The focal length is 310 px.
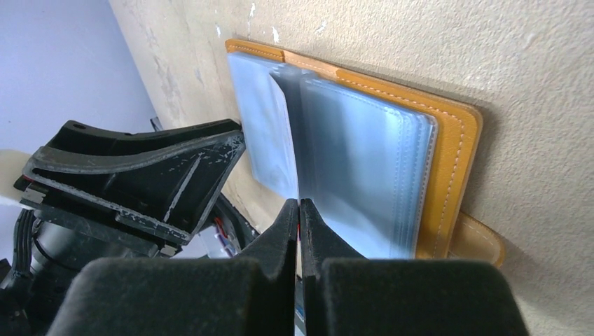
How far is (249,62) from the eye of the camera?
162 millimetres

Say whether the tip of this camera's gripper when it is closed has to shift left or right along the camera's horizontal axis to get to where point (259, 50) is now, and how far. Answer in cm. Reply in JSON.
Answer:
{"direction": "left", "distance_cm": 2.2}

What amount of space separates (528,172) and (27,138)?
0.714 meters

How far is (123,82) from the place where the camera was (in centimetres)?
58.5

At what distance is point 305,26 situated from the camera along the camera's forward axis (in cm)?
13.1

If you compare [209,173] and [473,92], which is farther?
[209,173]

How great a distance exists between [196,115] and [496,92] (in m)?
0.322

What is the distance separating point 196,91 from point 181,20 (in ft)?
0.231

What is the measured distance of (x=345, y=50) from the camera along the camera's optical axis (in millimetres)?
119

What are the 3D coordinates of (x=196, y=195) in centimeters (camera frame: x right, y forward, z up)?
(-7.2, 20.5, -1.5)

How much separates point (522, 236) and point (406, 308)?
8.6 centimetres

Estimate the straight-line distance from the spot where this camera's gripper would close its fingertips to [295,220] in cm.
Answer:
3.6

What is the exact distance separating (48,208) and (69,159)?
2.9 centimetres

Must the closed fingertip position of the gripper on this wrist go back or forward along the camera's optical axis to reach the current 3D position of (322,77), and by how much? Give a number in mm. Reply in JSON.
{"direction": "back", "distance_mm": 18}

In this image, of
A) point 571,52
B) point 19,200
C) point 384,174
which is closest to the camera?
point 571,52

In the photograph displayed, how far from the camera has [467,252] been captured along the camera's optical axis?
0.113 meters

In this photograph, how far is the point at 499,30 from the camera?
0.245 ft

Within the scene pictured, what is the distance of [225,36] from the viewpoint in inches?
7.81

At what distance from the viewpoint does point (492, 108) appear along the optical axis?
0.085m

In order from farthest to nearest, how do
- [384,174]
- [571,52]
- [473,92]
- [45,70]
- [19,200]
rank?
1. [45,70]
2. [19,200]
3. [384,174]
4. [473,92]
5. [571,52]

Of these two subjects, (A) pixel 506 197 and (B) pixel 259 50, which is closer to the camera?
(A) pixel 506 197

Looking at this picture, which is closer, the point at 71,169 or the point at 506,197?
the point at 506,197

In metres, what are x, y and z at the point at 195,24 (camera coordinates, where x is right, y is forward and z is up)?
(-0.081, 0.229, 0.113)

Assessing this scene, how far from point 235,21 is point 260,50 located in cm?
3.2

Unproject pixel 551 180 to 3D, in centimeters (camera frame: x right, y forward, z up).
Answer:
(6.7, 8.1, -0.2)

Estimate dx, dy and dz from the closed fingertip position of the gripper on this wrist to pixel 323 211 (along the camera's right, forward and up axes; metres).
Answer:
(0.013, 0.016, -0.005)

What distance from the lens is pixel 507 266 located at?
10.3cm
